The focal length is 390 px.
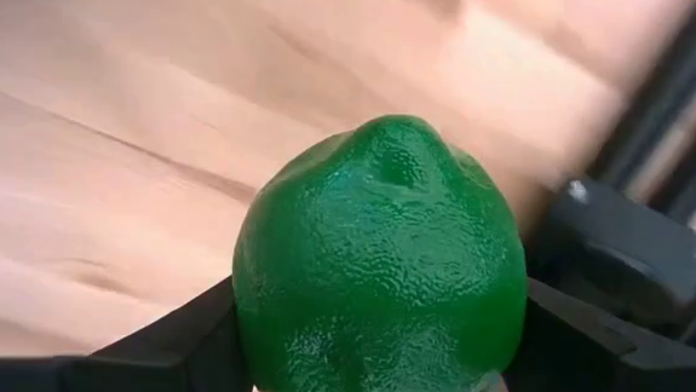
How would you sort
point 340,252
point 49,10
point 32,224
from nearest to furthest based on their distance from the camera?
point 340,252
point 49,10
point 32,224

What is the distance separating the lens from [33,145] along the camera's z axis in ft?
0.658

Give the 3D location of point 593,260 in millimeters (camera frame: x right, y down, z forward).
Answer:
(135, 36, 215)

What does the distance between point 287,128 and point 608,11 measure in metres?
0.190

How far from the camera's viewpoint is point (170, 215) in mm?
222

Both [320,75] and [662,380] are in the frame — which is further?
[320,75]

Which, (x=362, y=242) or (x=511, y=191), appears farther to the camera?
(x=511, y=191)

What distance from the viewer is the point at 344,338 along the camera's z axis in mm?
75

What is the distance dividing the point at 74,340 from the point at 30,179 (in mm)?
105

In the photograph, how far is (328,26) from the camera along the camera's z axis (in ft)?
0.667

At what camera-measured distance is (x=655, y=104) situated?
0.752ft

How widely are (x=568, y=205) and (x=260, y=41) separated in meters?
0.191

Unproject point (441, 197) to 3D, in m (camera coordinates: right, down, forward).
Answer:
(0.019, 0.000, 0.080)

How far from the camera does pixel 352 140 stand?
8.6 cm

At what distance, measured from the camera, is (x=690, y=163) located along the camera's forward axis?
0.801ft

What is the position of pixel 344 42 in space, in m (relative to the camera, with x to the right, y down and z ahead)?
(-0.002, -0.080, 0.207)

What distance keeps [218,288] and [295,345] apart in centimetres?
2.1

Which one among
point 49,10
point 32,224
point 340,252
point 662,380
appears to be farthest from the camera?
point 32,224

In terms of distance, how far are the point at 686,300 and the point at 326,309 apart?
0.189 metres

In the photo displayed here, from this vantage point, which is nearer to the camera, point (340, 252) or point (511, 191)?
point (340, 252)

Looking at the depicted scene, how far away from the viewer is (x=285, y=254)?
7.8 centimetres

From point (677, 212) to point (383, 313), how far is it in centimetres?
25.9

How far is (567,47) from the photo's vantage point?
0.226 m
